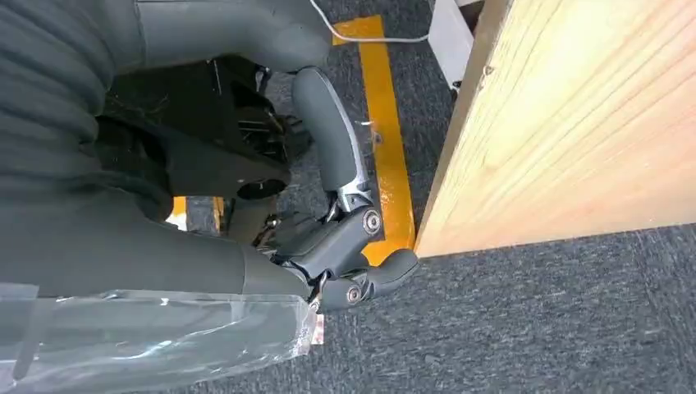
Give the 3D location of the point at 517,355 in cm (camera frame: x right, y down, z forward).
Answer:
(30.3, 27.9, 63.1)

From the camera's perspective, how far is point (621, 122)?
0.175m

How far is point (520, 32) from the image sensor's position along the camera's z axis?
102 mm

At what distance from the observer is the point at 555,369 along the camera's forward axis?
61.8 cm

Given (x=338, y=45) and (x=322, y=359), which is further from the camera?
(x=338, y=45)

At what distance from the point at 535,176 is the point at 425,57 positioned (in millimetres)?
649

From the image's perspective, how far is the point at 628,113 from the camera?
16.4 cm

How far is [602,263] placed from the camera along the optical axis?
0.653 meters

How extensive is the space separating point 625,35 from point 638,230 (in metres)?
0.731

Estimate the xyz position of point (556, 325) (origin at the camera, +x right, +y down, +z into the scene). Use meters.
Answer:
(0.376, 0.228, 0.635)

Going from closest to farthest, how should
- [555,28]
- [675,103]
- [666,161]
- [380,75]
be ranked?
[555,28] → [675,103] → [666,161] → [380,75]

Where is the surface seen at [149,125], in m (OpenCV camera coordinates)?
(-0.117, -0.043, 0.208)

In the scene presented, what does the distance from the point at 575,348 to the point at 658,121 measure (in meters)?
0.591

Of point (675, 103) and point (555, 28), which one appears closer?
point (555, 28)

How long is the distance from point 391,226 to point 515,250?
0.240 m

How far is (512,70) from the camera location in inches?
4.73

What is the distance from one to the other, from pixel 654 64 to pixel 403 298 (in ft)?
1.978

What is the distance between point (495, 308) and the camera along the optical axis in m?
0.654

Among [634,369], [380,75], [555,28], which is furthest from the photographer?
[380,75]

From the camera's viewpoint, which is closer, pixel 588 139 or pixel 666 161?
pixel 588 139

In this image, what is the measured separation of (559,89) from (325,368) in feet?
2.148

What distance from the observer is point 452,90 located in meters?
0.771

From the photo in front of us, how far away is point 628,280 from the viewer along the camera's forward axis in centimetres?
64.1
